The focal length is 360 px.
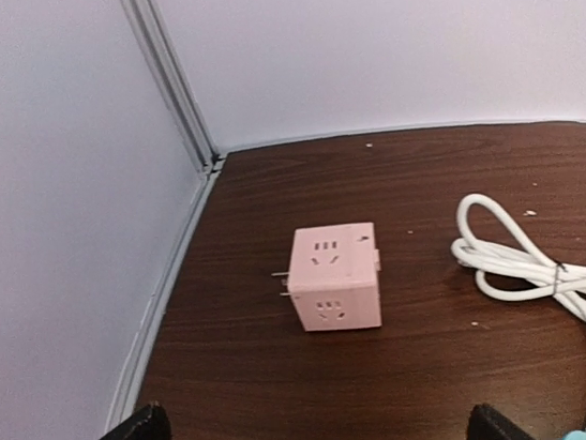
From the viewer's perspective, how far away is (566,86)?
1.235 ft

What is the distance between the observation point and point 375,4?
1.222ft

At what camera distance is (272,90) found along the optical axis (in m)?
0.474

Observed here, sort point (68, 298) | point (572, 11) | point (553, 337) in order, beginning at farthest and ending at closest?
point (572, 11)
point (68, 298)
point (553, 337)

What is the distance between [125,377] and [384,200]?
30.9 centimetres

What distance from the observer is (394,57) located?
16.29 inches

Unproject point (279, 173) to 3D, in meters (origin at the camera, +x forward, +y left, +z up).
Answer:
(0.445, 0.017, 0.057)

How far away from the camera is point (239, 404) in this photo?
0.244m

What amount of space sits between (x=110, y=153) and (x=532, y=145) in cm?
49.6

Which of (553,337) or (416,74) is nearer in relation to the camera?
(553,337)

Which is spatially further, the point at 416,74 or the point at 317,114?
the point at 317,114

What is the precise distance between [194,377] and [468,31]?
0.480 metres

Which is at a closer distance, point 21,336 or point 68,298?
point 21,336

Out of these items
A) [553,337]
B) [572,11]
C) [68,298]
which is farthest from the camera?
[572,11]

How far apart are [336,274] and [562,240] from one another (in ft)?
0.734

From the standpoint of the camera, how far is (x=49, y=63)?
26.9 cm

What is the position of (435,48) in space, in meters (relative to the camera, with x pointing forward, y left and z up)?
(0.395, -0.175, 0.218)

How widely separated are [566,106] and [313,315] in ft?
1.516

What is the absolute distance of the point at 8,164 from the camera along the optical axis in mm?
229

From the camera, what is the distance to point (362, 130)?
0.477m

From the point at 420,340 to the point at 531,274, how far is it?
0.330 feet

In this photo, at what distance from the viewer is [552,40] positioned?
343 mm

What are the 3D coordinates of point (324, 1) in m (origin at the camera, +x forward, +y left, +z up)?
(0.381, -0.034, 0.264)
